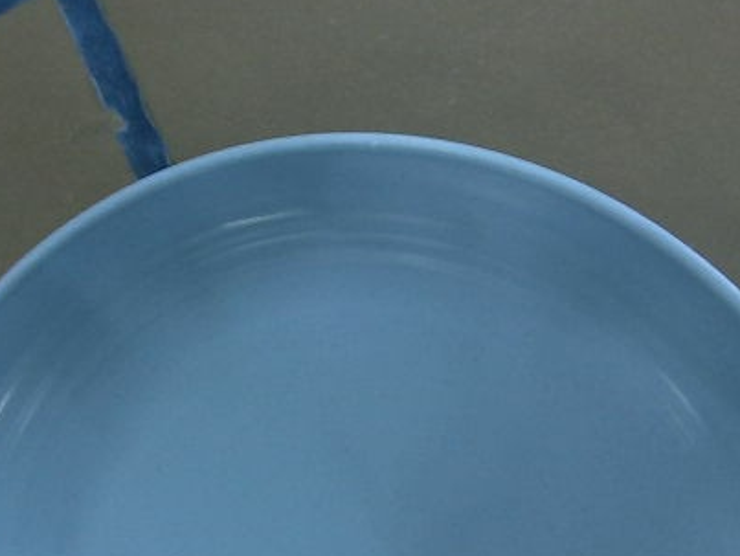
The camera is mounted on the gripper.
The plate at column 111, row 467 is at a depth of 7.3 in.
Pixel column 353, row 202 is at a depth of 7.0 in.
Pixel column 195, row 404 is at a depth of 7.3 in.
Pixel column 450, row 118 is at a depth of 7.4 in.
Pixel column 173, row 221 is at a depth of 6.9 in.
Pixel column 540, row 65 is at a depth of 7.4 in.
